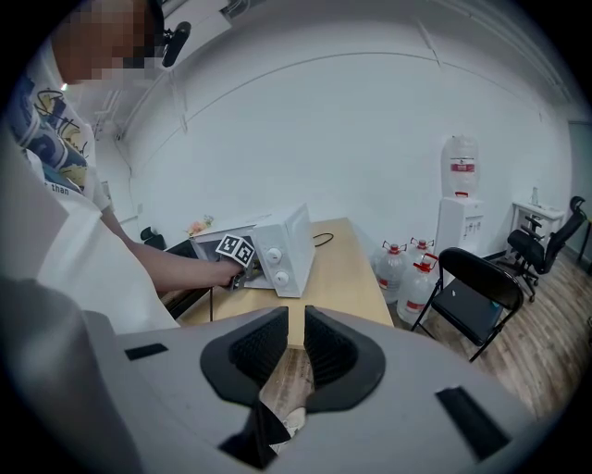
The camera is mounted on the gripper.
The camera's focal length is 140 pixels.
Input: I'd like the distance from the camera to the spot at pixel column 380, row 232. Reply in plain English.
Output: Roughly 1079 mm from the viewpoint.
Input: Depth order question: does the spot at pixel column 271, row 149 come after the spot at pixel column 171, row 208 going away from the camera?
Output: nope
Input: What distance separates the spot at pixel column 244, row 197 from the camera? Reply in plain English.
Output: Approximately 1194 mm.
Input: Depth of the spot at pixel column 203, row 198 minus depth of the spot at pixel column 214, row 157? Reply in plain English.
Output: Roughly 168 mm farther from the camera.
